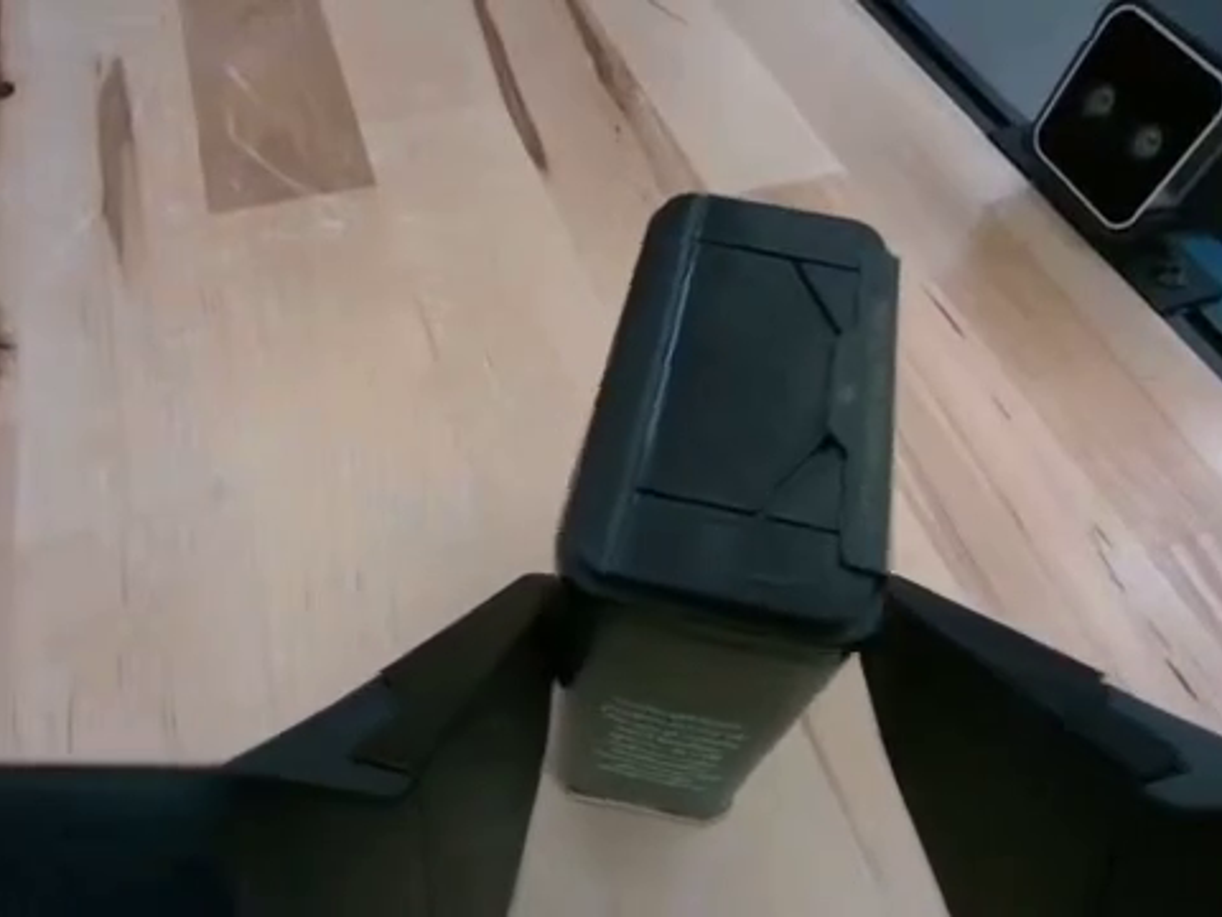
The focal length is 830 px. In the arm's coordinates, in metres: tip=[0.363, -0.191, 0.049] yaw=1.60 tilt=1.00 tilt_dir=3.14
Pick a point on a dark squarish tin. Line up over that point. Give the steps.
Dark squarish tin: at (739, 419)
Spot straight below the gripper: (688, 612)
Offset right in the picture ≈ 0.001 m
Offset up in the picture ≈ 0.003 m
Picture right, in the arm's axes = (cos(yaw), sin(yaw)) = (cos(1.60), sin(1.60)) = (-0.029, 1.000)
Picture up, in the arm's axes = (-sin(yaw), cos(yaw)) = (-1.000, -0.029)
Move = offset right × picture right + offset up × picture up = 0.001 × (-0.029, 1.000) + 0.003 × (-1.000, -0.029) = (-0.003, 0.001) m
Target = tip + move = (0.363, -0.191) + (-0.003, 0.001) = (0.360, -0.190) m
Length of the move = √((-0.003)² + 0.001²) = 0.003 m
Lined up to begin with (within 0.02 m)? 0.003 < 0.02, so yes
